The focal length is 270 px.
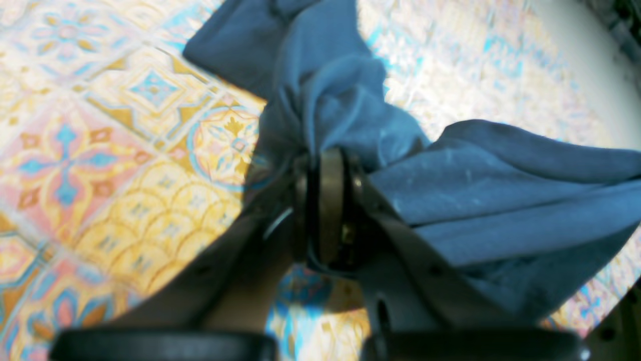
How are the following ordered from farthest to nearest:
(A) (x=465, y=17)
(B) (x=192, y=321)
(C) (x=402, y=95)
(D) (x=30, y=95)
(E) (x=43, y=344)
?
(A) (x=465, y=17), (C) (x=402, y=95), (D) (x=30, y=95), (E) (x=43, y=344), (B) (x=192, y=321)

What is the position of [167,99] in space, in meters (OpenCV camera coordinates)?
(-0.139, -0.074, 0.238)

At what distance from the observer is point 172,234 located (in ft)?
0.657

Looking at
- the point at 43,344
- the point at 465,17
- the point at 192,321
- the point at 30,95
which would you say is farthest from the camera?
the point at 465,17

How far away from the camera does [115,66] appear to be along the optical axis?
0.765ft

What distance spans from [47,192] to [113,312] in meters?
0.095

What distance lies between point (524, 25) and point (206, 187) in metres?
0.716

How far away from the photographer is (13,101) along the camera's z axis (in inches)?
7.75

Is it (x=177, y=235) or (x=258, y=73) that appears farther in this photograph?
(x=258, y=73)

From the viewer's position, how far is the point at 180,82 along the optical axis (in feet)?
0.815

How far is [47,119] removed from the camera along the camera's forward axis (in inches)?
7.89

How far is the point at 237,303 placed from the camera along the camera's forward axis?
0.063 m

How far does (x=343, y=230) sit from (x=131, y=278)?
0.167 meters

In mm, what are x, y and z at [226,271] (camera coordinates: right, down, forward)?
(-22, 20, 61)

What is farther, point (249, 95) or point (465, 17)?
point (465, 17)

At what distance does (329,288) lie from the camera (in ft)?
0.736

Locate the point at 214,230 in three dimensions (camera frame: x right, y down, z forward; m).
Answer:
(-0.086, 0.036, 0.210)

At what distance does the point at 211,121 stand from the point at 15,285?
169 mm

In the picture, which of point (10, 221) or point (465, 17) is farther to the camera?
point (465, 17)

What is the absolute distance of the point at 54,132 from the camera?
199mm

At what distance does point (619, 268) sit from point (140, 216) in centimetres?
57.7

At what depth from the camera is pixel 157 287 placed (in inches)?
7.24
